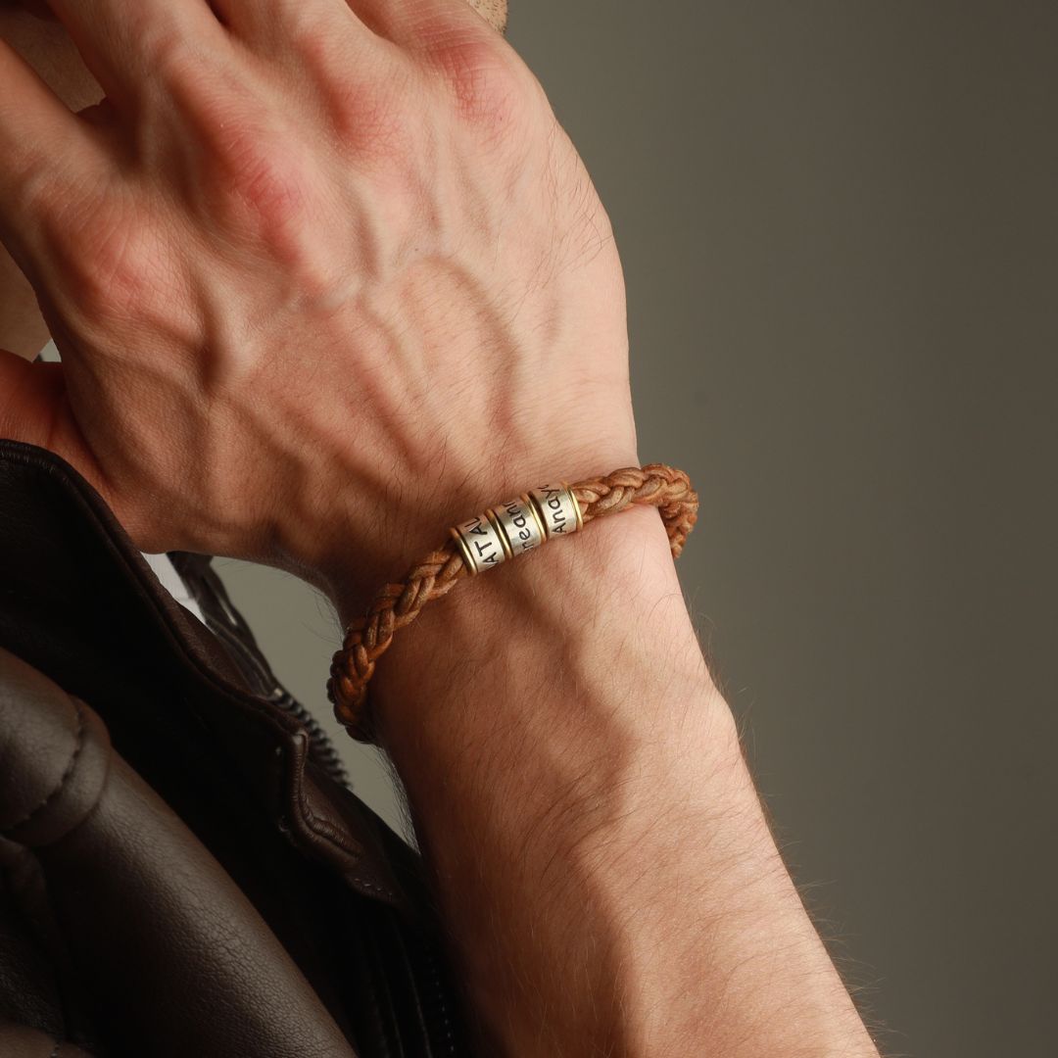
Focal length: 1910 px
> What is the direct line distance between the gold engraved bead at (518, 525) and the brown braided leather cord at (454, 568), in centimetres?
1.4 centimetres
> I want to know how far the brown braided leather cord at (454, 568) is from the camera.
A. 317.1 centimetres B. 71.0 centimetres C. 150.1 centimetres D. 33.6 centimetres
D. 33.6 centimetres
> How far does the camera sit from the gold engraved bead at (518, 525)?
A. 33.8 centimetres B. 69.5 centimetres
A. 33.8 centimetres
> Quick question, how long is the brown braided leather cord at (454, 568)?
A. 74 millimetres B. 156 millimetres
A. 74 millimetres
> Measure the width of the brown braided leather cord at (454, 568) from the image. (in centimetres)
0.7 centimetres
